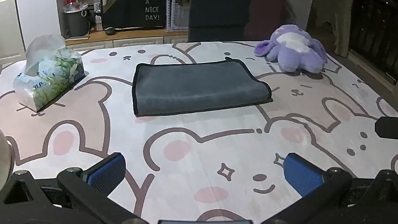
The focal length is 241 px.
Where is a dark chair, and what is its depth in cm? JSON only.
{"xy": [220, 12], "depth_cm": 135.2}
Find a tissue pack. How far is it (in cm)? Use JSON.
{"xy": [49, 76], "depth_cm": 44.9}
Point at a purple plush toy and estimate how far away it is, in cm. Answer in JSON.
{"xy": [294, 48], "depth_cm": 65.5}
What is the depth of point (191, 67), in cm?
62.5
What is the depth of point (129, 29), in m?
2.173
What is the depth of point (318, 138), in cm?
45.0
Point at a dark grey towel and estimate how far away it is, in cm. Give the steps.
Pixel: (195, 87)
Opposite edges: (132, 91), (263, 82)
Apparent size = √((263 − 132)² + (91 − 82)²) = 131 px
Physical size ≈ 30.4 cm
Depth = focal length × physical size / apparent size = 241 × 30.4 / 131 = 55.9 cm
